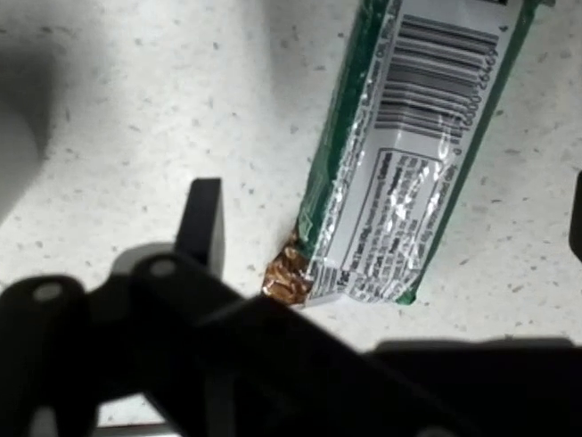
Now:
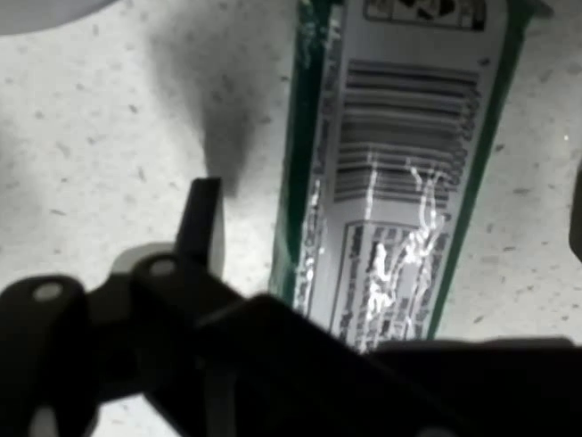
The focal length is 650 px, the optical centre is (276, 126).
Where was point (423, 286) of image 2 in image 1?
[431, 210]
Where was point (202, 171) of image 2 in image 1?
[261, 105]
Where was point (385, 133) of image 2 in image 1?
[421, 77]
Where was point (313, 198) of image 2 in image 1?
[357, 125]
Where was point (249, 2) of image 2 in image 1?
out of view
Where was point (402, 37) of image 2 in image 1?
[446, 2]
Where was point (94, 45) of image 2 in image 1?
out of view
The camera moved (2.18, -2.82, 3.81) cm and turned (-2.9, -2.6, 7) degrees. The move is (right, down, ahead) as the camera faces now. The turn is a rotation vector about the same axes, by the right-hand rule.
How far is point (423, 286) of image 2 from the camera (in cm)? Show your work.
Same point in image 1: (431, 210)
Lens distortion: small
Without the rotation = (431, 210) rotated by (2.9, 2.6, -7) degrees = (469, 156)
Parallax in y = 156 - 286 = -130 px
Pixels from centre = 156 - 126 = 30 px
Depth = (focal length × move down - pixels from centre × move ahead) / parallax = (650 × (-2.82) - 30 × 3.81) / (-130) = (-1833 - 114.3) / (-130) = -1947.3 / (-130) = 15.0 cm
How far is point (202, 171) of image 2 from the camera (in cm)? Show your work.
Same point in image 1: (261, 105)
Lens distortion: small
Without the rotation = (261, 105) rotated by (2.9, 2.6, -7) degrees = (286, 72)
Parallax in y = 72 - 171 = -99 px
Pixels from centre = 72 - 126 = -54 px
Depth = (focal length × move down - pixels from centre × move ahead) / parallax = (650 × (-2.82) - (-54) × 3.81) / (-99) = (-1833 - (-205.74)) / (-99) = -1627.26 / (-99) = 16.4 cm
